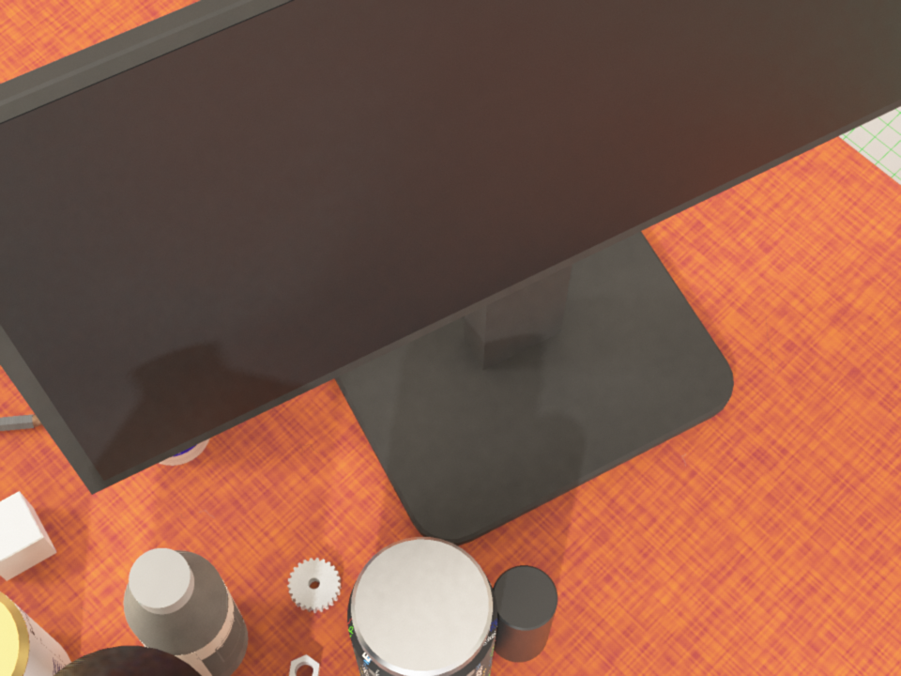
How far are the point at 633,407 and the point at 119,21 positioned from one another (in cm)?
45.2

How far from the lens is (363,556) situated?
33.97 inches

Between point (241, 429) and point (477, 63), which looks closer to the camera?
point (477, 63)

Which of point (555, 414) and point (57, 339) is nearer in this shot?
point (57, 339)

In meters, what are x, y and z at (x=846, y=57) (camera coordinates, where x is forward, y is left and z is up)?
(0.746, -0.202, 0.143)

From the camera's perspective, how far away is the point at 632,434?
0.88 m

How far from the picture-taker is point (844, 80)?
770mm

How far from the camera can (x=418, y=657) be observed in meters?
0.70

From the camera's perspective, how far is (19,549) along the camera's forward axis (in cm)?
83.1

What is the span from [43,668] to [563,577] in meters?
0.30

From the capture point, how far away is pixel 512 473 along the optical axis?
0.87 m

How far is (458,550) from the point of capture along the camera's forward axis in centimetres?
72.5

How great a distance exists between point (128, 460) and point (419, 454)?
0.20 meters

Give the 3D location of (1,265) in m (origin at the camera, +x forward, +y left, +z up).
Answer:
(0.533, 0.164, 0.027)

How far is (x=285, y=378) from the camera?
2.432ft

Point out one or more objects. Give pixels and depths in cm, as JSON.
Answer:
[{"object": "gear", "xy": [318, 594], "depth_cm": 84.5}, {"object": "cylinder", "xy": [524, 612], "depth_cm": 76.6}]

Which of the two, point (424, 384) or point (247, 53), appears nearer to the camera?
point (247, 53)

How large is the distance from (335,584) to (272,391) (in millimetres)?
155
